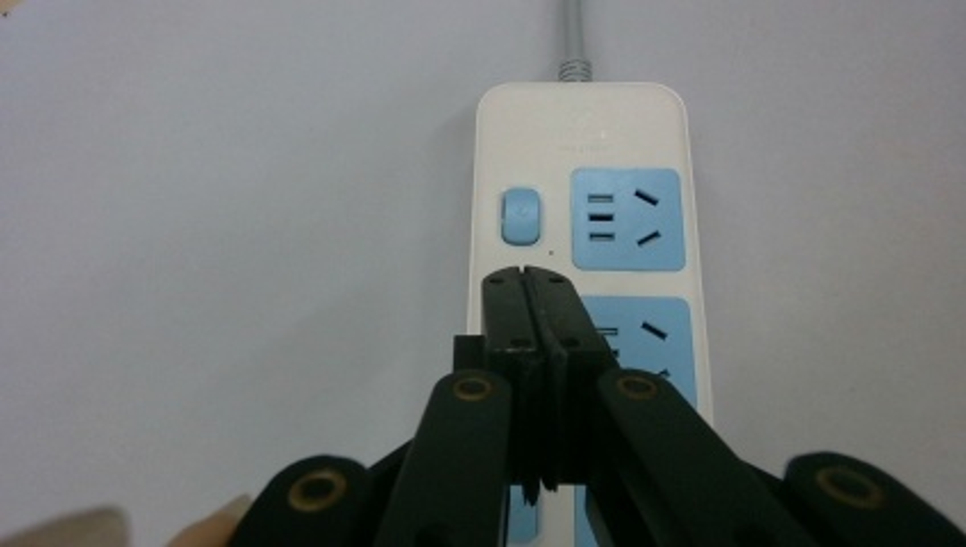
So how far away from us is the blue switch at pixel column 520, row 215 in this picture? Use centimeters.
15.7 cm
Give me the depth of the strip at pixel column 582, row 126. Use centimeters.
16.5 cm
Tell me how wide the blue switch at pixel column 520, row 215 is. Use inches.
0.5 in
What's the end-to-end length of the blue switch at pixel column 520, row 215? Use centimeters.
1.9 cm
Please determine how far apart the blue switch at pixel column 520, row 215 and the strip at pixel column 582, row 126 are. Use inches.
1.5 in
